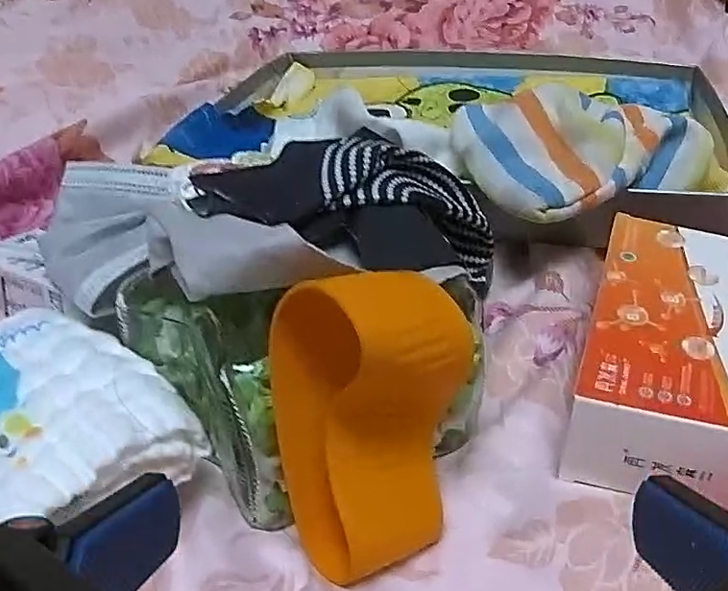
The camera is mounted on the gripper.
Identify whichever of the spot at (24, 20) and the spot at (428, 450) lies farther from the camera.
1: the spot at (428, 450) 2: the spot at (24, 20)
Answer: 2
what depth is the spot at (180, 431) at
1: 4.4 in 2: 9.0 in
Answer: 2
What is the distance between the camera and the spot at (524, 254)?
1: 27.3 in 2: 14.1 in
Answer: 2
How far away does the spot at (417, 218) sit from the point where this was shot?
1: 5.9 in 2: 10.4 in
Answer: 2
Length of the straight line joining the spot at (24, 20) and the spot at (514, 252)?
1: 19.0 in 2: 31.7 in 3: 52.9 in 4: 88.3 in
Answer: 1
